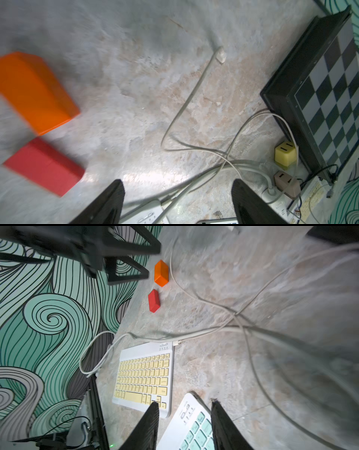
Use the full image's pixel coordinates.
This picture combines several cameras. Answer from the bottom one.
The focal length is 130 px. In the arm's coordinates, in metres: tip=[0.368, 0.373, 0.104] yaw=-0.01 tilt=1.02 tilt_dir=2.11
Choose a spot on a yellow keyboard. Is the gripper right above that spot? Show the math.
Yellow keyboard: at (143, 375)
Going straight down, the gripper lands at: (232, 399)
Error right in the picture ≈ -0.201 m
Error up in the picture ≈ 0.036 m
Picture right, in the arm's axes = (cos(yaw), sin(yaw)) = (cos(-0.01), sin(-0.01)) = (1.000, -0.010)
Picture up, in the arm's axes = (-sin(yaw), cos(yaw)) = (0.010, 1.000)
Move = error right * picture right + error up * picture up = -0.201 * (1.000, -0.010) + 0.036 * (0.010, 1.000) = (-0.201, 0.038) m
New position = tip + move = (0.368, 0.373) + (-0.201, 0.038) = (0.167, 0.411) m
Distance to move = sqrt((-0.201)^2 + 0.038^2) = 0.205 m
Lined up (within 0.02 m)? 0.205 >= 0.02, so no
